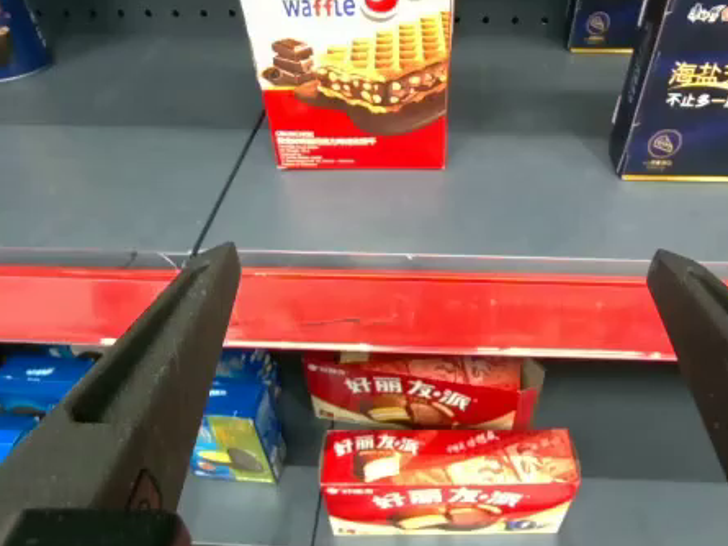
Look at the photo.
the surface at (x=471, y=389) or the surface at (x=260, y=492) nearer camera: surface at (x=471, y=389)
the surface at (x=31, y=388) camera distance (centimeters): 54
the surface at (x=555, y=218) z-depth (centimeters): 27
